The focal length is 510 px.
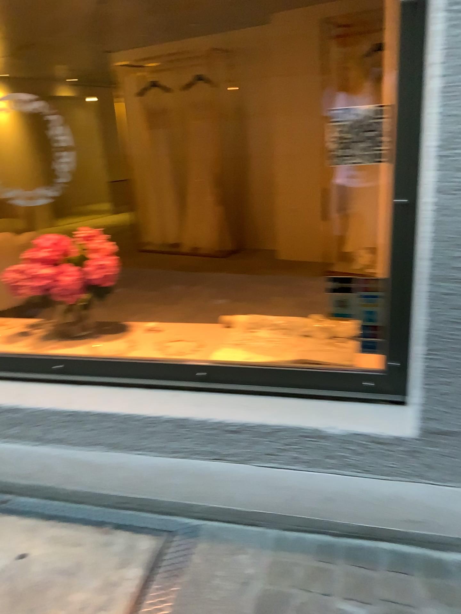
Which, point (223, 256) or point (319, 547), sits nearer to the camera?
point (319, 547)

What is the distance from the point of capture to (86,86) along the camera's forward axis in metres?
4.55

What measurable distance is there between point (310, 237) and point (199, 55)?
1.73 metres

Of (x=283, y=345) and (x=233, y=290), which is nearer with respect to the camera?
(x=283, y=345)

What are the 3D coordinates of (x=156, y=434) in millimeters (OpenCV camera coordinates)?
(-234, 426, 1628)

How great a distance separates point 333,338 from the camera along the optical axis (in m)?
1.84

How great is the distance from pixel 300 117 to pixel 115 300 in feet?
6.78

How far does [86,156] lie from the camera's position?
470cm

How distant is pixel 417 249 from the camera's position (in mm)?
1254

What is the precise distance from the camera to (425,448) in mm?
1423

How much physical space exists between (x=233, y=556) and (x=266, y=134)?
3.40 metres

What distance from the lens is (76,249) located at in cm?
199

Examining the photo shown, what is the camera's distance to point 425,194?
121 centimetres

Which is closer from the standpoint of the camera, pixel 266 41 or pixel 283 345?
pixel 283 345

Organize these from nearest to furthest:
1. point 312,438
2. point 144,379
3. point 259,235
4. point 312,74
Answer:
point 312,438 < point 144,379 < point 312,74 < point 259,235

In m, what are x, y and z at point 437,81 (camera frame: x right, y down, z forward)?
(0.47, -0.49, 1.16)

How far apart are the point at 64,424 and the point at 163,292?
8.13 feet

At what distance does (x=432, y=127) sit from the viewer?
119cm

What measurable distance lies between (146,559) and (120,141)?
383cm

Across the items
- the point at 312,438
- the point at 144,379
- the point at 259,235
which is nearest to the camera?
the point at 312,438

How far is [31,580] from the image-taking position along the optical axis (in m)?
1.48

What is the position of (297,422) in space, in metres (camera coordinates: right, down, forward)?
(0.20, 0.36, 1.51)

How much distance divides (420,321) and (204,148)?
3.40 m
